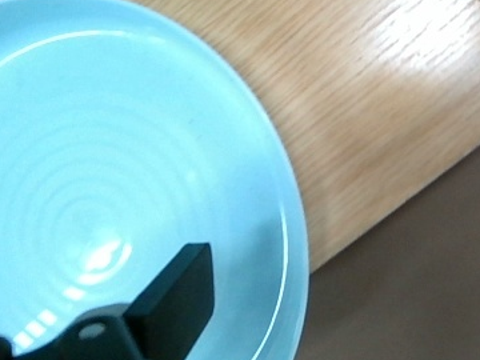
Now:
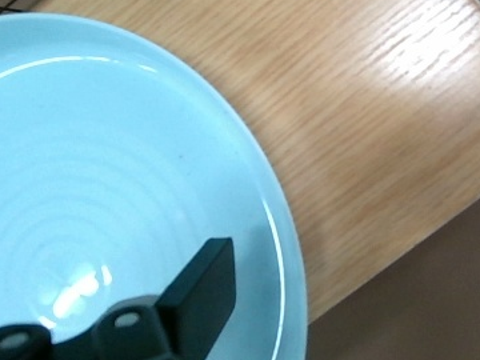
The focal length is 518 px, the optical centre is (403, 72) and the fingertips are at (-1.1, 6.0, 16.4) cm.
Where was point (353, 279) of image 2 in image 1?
[351, 230]
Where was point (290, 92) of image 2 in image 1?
[290, 61]
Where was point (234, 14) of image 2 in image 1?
out of view
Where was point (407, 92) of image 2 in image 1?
[397, 59]
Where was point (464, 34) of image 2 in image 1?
[450, 4]
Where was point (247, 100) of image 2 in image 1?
[251, 69]
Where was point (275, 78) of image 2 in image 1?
[276, 47]
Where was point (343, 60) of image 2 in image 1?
[338, 31]
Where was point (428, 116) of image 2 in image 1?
[417, 81]
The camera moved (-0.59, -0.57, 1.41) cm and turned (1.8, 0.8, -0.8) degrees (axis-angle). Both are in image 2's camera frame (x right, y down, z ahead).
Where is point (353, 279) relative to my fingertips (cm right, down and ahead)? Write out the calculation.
In image 1: (351, 230)
Lens distortion: small
Corrected for the turn = (351, 230) rotated by (-1.8, -0.8, 0.8) degrees = (341, 247)
Parallax in y = 247 - 279 = -32 px
Pixels from centre = 247 - 72 = 175 px
Depth = (focal length × move down - pixels from centre × move ahead) / parallax = (518 × (-0.57) - 175 × 1.41) / (-32) = (-295.26 - 246.75) / (-32) = -542.01 / (-32) = 16.9 cm
Right of the camera = (x - centre x) × depth / focal length = (353 - 403) × 16.9 / 518 = -1.6 cm
Down from the camera = (y - centre y) × depth / focal length = (279 - 72) × 16.9 / 518 = 6.8 cm
Offset = (right, down, depth) - fingertips = (-1.6, 6.8, 16.9) - (-1.1, 6.0, 16.4) = (-0.5, 0.8, 0.5) cm
Between the fingers? yes
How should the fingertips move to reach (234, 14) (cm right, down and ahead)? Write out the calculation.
In image 1: out of view, so can't triangulate
Estimated depth ≈ 18.1 cm
Right of the camera = (x - centre x) × depth / focal length = (234 - 403) × 18.1 / 518 = -5.9 cm
Down from the camera = (y - centre y) × depth / focal length = (14 - 72) × 18.1 / 518 = -2.0 cm
Offset = (right, down, depth) - fingertips = (-5.9, -2.0, 18.1) - (-1.1, 6.0, 16.4) = (-4.8, -8.0, 1.7) cm
Between the fingers? no
